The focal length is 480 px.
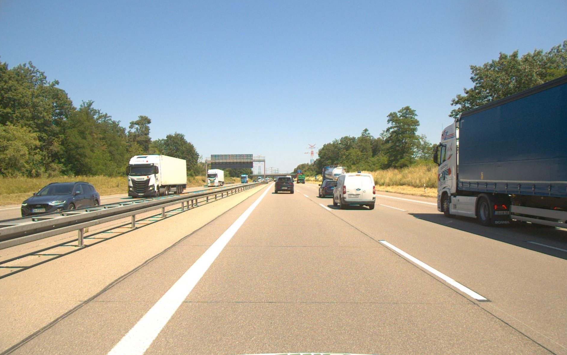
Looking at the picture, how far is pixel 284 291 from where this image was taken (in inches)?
258

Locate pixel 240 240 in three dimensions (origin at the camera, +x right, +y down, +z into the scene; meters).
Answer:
(-1.08, 1.49, 12.04)

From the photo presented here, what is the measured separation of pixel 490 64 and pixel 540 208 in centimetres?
4745

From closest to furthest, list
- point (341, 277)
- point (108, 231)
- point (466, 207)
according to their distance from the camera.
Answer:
1. point (341, 277)
2. point (108, 231)
3. point (466, 207)

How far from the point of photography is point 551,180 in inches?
493

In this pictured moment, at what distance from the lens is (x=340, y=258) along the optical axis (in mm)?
9360

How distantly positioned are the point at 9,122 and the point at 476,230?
231ft

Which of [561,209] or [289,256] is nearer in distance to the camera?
[289,256]

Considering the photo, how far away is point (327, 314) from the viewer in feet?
18.0

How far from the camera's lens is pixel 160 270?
8071mm

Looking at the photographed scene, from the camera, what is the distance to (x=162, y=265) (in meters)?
8.55

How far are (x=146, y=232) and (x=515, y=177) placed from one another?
10942mm

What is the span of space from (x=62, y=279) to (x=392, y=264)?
5512 millimetres

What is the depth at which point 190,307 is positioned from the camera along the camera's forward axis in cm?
582

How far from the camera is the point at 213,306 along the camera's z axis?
5906 millimetres

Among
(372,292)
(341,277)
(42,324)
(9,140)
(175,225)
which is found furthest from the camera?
(9,140)

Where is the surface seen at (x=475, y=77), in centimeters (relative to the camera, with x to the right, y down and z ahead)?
(2374, -1170, 5921)

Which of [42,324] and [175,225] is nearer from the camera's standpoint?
[42,324]

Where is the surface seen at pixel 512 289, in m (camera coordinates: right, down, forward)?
(3.25, 1.50, 6.81)

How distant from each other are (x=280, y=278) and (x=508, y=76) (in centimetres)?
5348

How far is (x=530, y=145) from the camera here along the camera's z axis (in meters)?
13.5

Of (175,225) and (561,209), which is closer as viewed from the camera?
(561,209)

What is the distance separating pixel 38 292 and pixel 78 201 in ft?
49.9
